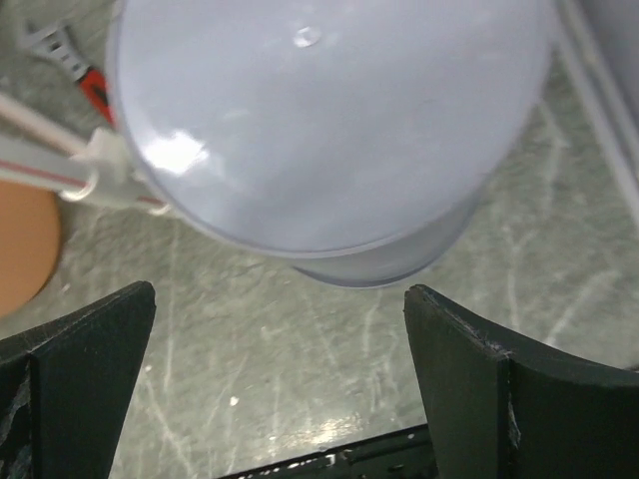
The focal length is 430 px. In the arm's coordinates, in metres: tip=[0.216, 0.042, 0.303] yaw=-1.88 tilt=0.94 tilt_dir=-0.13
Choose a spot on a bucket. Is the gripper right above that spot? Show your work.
Bucket: pixel (320, 117)
Going straight down, the gripper lands at: (363, 270)
Gap right in the picture ≈ 0.010 m (measured in the arm's xy plane; from this camera angle, the point appears left of the landing spot)
Gap up in the picture ≈ 0.067 m
Picture right, in the arm's axes = (cos(yaw), sin(yaw)) = (cos(-1.88), sin(-1.88)) = (-0.304, -0.953)
Picture up, in the arm's axes = (-sin(yaw), cos(yaw)) = (0.953, -0.304)
Move = gap right × picture right + gap up × picture up = 0.010 × (-0.304, -0.953) + 0.067 × (0.953, -0.304) = (0.061, -0.030) m
New position = tip + move = (0.216, 0.042) + (0.061, -0.030) = (0.277, 0.012) m
Length of the move = √(0.061² + (-0.030)²) = 0.068 m
Lined up (within 0.02 m)? 0.068 ≥ 0.02, so no
